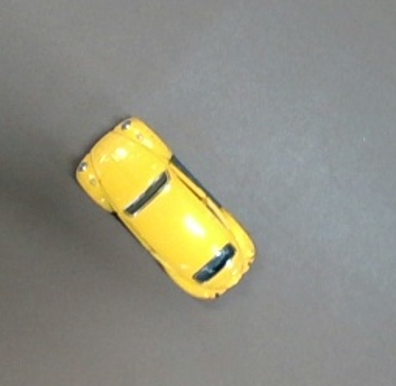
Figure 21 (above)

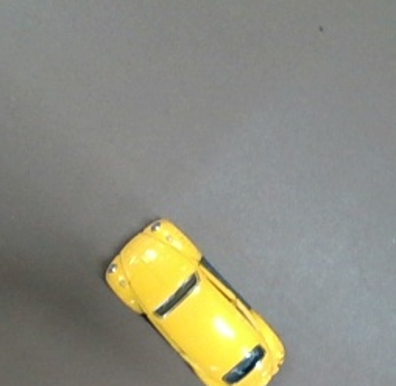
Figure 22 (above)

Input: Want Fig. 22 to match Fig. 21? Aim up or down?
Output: down
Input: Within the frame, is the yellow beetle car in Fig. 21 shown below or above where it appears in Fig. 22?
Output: above
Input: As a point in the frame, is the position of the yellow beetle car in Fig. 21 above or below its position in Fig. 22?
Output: above
